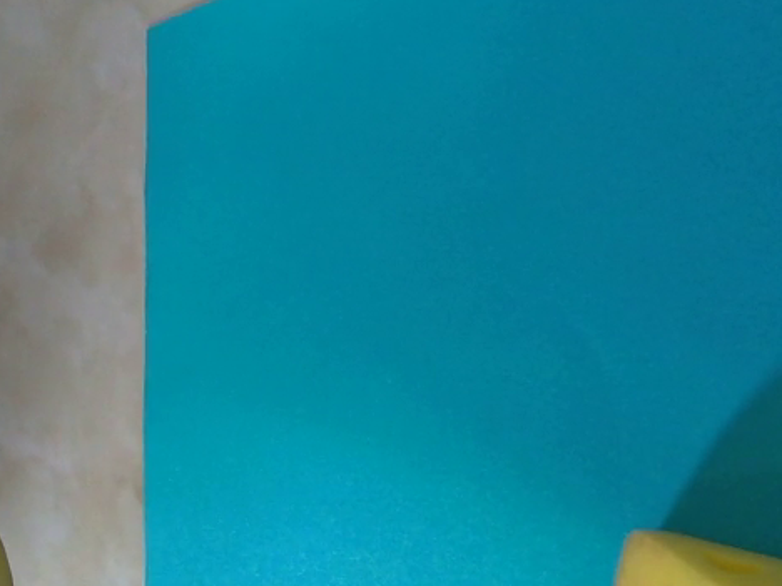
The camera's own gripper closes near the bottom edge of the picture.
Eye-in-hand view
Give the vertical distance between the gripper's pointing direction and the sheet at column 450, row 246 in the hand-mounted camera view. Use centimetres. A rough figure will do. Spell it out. Up by three centimetres.
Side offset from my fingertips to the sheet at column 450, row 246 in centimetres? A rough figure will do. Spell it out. Right by two centimetres.
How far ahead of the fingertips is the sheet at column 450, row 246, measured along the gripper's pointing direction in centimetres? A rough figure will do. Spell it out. Four centimetres.
